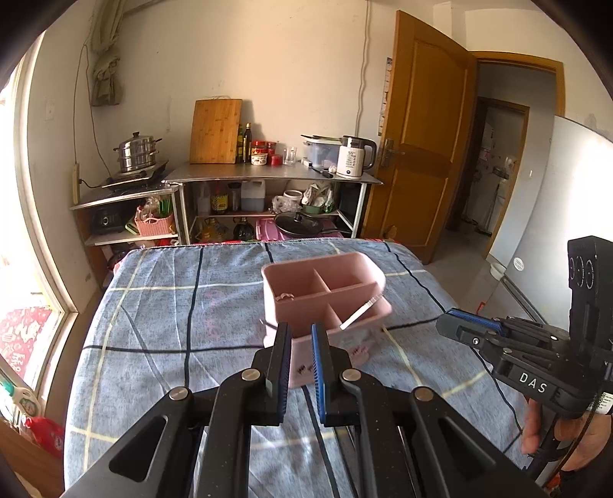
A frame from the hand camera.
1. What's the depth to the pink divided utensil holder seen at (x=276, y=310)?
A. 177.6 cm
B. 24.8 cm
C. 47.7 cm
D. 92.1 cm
B
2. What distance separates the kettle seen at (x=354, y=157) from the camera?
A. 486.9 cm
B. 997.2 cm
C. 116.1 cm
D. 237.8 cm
C
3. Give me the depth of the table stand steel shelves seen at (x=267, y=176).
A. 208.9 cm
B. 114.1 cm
B
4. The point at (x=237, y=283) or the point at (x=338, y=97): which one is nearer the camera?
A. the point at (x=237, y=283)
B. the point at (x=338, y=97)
A
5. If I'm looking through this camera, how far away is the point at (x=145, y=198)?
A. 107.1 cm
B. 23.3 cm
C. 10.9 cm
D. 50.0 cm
A
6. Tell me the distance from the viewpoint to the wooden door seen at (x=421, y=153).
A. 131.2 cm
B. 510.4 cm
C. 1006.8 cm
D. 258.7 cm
A
